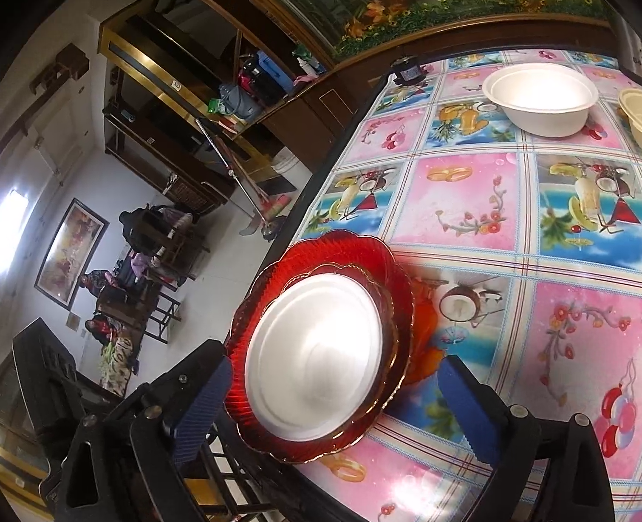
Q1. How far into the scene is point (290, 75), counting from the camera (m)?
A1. 1.28

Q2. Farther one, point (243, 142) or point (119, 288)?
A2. point (119, 288)

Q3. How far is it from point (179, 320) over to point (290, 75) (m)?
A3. 2.55

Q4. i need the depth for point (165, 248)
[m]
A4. 2.54

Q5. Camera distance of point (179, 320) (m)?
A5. 2.53

